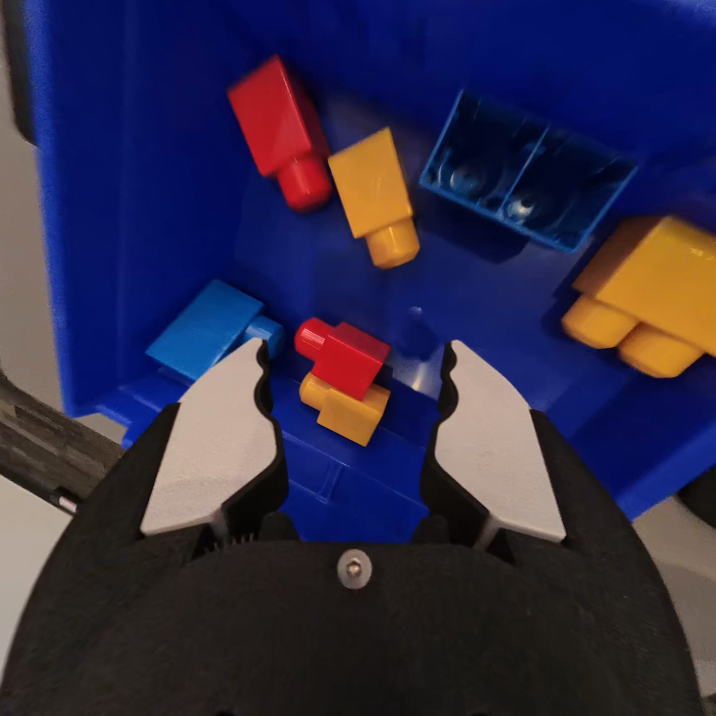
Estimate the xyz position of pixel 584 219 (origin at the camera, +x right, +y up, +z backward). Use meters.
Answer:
(0.085, 0.052, -0.112)

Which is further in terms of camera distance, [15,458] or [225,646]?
[15,458]

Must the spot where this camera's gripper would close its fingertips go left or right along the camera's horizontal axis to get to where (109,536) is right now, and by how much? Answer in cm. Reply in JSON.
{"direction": "left", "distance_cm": 4.6}

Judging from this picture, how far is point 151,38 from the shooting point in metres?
0.11

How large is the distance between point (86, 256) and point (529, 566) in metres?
0.18

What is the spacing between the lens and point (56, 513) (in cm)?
202.5

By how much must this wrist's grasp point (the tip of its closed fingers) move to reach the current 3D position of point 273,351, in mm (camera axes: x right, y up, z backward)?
(-56, -4, -55)

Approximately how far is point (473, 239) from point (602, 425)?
136mm

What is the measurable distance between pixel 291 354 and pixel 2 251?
28.7 cm

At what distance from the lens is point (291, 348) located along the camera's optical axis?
0.744 ft

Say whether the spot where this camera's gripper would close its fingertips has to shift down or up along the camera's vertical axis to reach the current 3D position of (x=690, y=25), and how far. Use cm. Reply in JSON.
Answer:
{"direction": "up", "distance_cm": 5.9}

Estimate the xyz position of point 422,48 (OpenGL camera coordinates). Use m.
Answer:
(0.022, 0.104, -0.101)

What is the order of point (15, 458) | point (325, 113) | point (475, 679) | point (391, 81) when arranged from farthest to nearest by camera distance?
point (15, 458) > point (325, 113) > point (391, 81) > point (475, 679)

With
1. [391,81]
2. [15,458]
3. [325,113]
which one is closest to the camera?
[391,81]

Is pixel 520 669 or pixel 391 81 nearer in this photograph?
pixel 520 669

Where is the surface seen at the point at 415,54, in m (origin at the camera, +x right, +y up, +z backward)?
(0.020, 0.106, -0.105)

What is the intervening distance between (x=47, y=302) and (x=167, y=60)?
0.28 m

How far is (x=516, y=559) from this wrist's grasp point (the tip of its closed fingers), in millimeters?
104

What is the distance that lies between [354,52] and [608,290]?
147 mm

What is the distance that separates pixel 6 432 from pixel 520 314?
2.97 m

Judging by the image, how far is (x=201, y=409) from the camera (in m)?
0.09

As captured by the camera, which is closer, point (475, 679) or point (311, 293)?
point (475, 679)

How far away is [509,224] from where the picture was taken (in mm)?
111

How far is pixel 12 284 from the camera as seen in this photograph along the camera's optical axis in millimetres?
282

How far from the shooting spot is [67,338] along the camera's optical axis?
0.452 feet

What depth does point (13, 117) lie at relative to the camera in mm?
215

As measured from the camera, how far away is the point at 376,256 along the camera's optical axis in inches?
6.19
